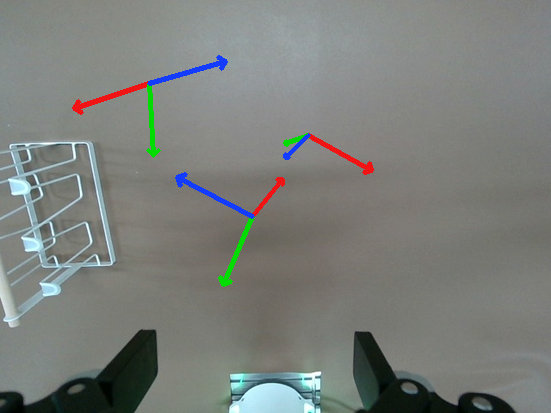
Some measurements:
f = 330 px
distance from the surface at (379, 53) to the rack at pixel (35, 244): 56.6 centimeters.
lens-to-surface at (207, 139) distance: 55.5 centimeters.
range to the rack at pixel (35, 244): 44.3 centimeters.
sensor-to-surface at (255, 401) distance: 69.0 centimeters.
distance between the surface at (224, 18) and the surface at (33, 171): 39.5 centimeters.
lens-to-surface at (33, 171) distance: 54.3 centimeters.
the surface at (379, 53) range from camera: 51.4 centimeters.
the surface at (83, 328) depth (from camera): 67.4 centimeters.
